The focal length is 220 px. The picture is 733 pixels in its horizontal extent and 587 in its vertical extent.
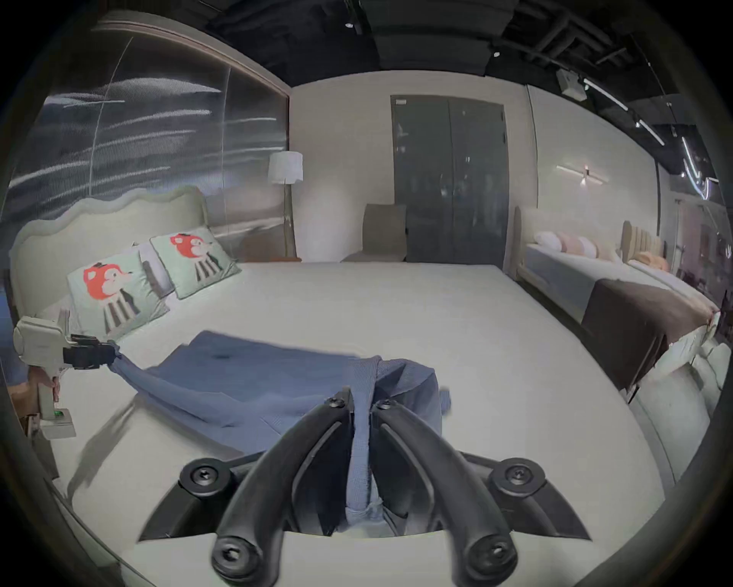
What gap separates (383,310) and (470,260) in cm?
237.2

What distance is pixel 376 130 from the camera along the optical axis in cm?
214.1

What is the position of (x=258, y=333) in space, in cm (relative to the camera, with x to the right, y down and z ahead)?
(-28.6, 10.2, 52.3)

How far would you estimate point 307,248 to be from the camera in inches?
110.43

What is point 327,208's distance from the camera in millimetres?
2579

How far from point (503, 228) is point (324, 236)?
7.580 feet

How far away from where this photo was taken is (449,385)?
13.60 inches

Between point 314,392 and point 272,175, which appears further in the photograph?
point 272,175

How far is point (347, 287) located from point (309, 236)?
2.172 m

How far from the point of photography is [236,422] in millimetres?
232

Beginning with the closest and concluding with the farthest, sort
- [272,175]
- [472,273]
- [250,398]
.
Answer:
[250,398] < [472,273] < [272,175]

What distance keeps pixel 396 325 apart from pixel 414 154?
96.24 inches

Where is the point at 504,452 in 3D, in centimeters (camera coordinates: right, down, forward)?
(18.9, 21.6, 20.6)

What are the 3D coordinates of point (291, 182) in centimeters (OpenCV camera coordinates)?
(-76.2, -114.9, 194.1)

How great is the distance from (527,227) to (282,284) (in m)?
2.641

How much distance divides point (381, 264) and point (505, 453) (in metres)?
1.003

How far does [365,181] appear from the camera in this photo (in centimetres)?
240.8

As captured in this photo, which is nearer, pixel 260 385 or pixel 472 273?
pixel 260 385

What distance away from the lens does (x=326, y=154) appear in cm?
233.8

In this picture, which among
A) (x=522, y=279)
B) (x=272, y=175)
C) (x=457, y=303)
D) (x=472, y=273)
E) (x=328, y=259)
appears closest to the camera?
(x=457, y=303)

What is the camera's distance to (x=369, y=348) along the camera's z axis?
0.460 metres

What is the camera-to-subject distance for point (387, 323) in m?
0.558

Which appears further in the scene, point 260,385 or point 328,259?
point 328,259
